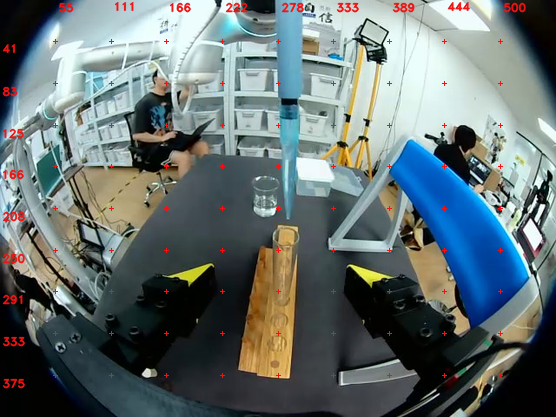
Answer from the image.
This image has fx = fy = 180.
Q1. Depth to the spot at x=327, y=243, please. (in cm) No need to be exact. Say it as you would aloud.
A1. Forty centimetres.

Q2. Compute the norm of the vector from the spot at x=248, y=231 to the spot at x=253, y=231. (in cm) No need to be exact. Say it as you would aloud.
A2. One centimetre.

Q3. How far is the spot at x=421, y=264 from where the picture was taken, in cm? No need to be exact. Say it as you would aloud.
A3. One hundred twenty-one centimetres.

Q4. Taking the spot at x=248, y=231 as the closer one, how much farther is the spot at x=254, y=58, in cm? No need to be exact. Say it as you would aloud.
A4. One hundred eighteen centimetres.

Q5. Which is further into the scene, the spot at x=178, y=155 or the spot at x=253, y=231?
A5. The spot at x=178, y=155.

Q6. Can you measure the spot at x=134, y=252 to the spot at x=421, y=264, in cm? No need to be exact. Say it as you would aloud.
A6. One hundred eighty-seven centimetres.

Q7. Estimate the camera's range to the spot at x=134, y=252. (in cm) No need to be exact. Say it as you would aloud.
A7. Thirty-one centimetres.

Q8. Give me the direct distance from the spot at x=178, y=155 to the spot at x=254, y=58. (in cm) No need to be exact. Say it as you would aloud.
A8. One hundred forty-one centimetres.

